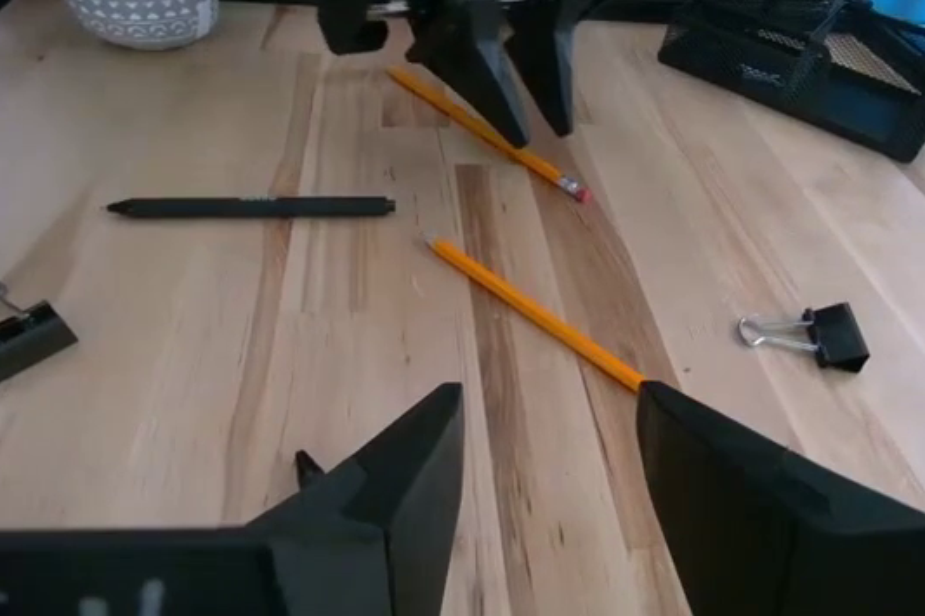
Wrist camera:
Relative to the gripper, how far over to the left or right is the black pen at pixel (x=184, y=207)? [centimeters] Estimate: 17.1 centimeters to the left.
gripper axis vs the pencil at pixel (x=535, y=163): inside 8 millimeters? No
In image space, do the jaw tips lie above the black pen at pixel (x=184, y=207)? No.
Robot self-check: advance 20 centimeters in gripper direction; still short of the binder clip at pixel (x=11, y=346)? No
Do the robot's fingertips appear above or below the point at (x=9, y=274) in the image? In the image, the robot's fingertips are below the point at (x=9, y=274).
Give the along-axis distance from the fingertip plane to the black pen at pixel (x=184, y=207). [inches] 7.2 inches or so.
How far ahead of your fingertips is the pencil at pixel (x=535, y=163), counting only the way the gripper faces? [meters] 0.249 meters or so.
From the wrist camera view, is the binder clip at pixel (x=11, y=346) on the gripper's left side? Yes
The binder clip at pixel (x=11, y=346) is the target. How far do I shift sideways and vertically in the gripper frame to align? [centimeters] Go 19.9 centimeters to the left and 3.4 centimeters down.
